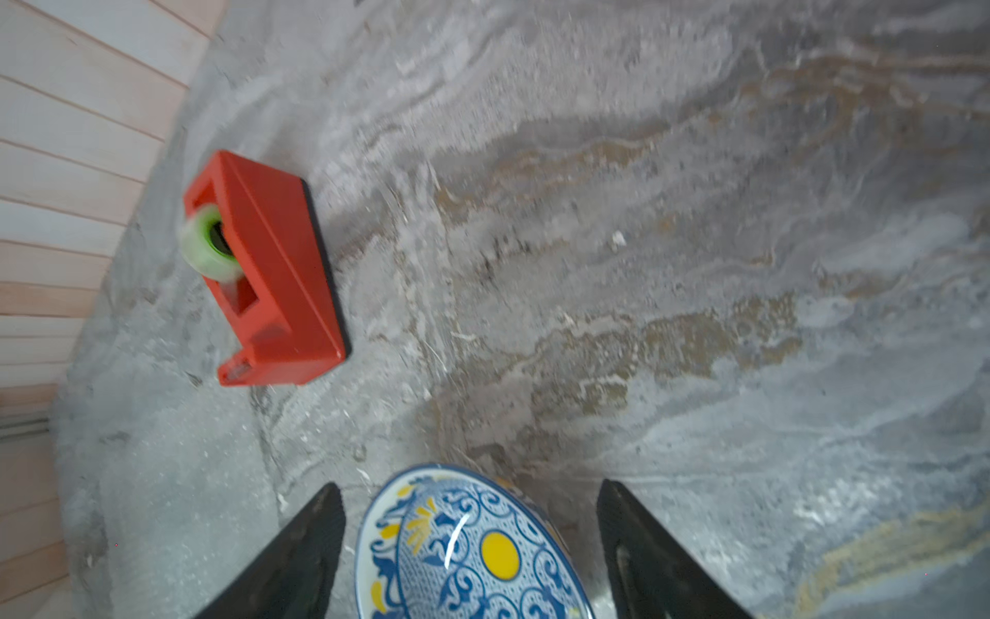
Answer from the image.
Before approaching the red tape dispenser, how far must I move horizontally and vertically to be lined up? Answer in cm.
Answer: Left 14.6 centimeters; up 0.4 centimeters.
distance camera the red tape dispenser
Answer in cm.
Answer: 23.8 centimeters.
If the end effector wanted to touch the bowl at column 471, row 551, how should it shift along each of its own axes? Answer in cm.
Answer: Left 0.5 centimeters; down 11.8 centimeters; forward 5.6 centimeters.
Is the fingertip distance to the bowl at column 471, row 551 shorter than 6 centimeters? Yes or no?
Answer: No.
